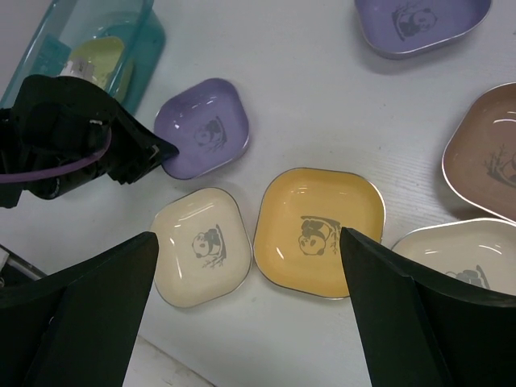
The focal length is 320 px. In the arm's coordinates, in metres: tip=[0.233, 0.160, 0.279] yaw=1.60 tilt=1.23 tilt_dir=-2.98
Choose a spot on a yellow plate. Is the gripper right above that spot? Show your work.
Yellow plate: at (309, 203)
Spot straight below the gripper: (331, 276)
Error right in the image ≈ -0.020 m
Error up in the image ≈ 0.090 m
Image right, in the arm's axes = (cos(yaw), sin(yaw)) = (cos(1.60), sin(1.60)) = (-0.029, 1.000)
Image up, in the arm's axes = (-sin(yaw), cos(yaw)) = (-1.000, -0.029)
Move = error right × image right + error up × image up = -0.020 × (-0.029, 1.000) + 0.090 × (-1.000, -0.029) = (-0.089, -0.023) m
New position = tip + move = (0.233, 0.160) + (-0.089, -0.023) = (0.144, 0.137) m
Length of the move = √((-0.089)² + (-0.023)²) = 0.092 m
Lined up (within 0.02 m)? 0.092 ≥ 0.02, so no
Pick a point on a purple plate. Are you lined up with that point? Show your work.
Purple plate: at (205, 121)
Spot straight below the gripper: (331, 276)
Error right in the image ≈ -0.169 m
Error up in the image ≈ 0.235 m
Image right, in the arm's axes = (cos(yaw), sin(yaw)) = (cos(1.60), sin(1.60)) = (-0.029, 1.000)
Image up, in the arm's axes = (-sin(yaw), cos(yaw)) = (-1.000, -0.029)
Move = error right × image right + error up × image up = -0.169 × (-0.029, 1.000) + 0.235 × (-1.000, -0.029) = (-0.230, -0.176) m
New position = tip + move = (0.233, 0.160) + (-0.230, -0.176) = (0.003, -0.016) m
Length of the move = √((-0.230)² + (-0.176)²) = 0.290 m
Lined up (within 0.02 m)? 0.290 ≥ 0.02, so no
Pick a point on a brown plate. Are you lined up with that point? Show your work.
Brown plate: at (479, 159)
Spot straight below the gripper: (331, 276)
Error right in the image ≈ 0.173 m
Error up in the image ≈ 0.118 m
Image right, in the arm's axes = (cos(yaw), sin(yaw)) = (cos(1.60), sin(1.60)) = (-0.029, 1.000)
Image up, in the arm's axes = (-sin(yaw), cos(yaw)) = (-1.000, -0.029)
Move = error right × image right + error up × image up = 0.173 × (-0.029, 1.000) + 0.118 × (-1.000, -0.029) = (-0.123, 0.170) m
New position = tip + move = (0.233, 0.160) + (-0.123, 0.170) = (0.110, 0.330) m
Length of the move = √((-0.123)² + 0.170²) = 0.210 m
Lined up (within 0.02 m)? 0.210 ≥ 0.02, so no
